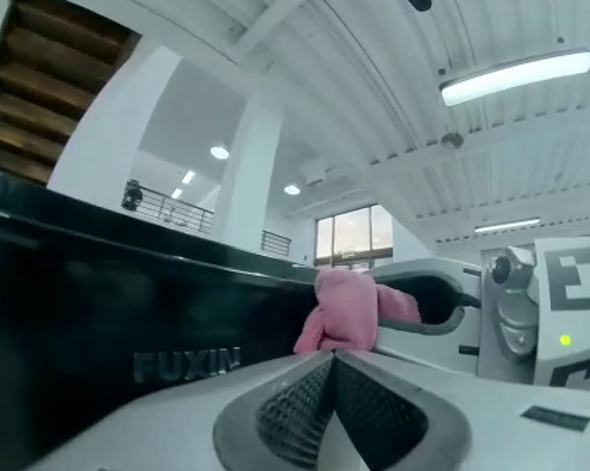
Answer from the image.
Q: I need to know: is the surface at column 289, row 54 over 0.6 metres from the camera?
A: yes
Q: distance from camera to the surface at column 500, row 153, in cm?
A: about 176.2 centimetres
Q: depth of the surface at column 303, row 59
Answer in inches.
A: about 56.5 inches
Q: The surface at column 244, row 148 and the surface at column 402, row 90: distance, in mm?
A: about 1444 millimetres
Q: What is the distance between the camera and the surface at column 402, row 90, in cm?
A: about 150.3 centimetres
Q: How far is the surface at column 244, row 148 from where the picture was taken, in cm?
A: about 122.9 centimetres
